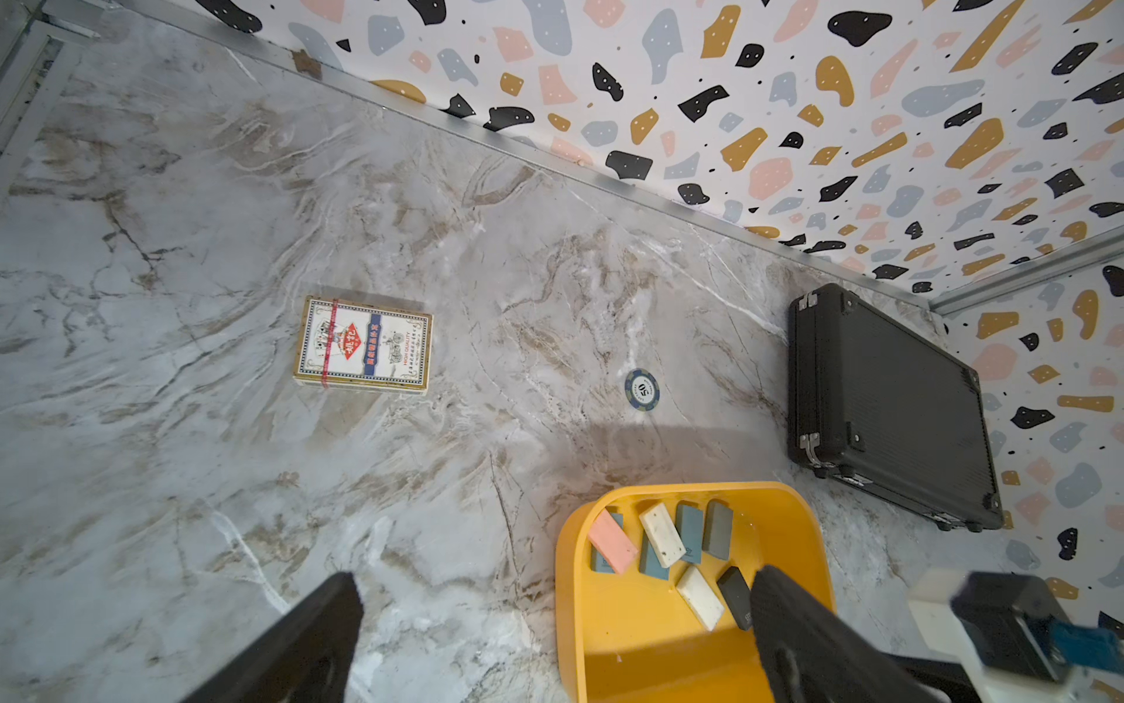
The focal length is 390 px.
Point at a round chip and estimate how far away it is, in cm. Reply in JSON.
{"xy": [642, 388], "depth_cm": 39.4}
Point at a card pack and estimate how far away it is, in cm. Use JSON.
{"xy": [363, 343], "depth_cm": 28.9}
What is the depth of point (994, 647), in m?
0.176
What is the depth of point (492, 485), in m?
0.316
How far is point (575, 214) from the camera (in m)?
0.423
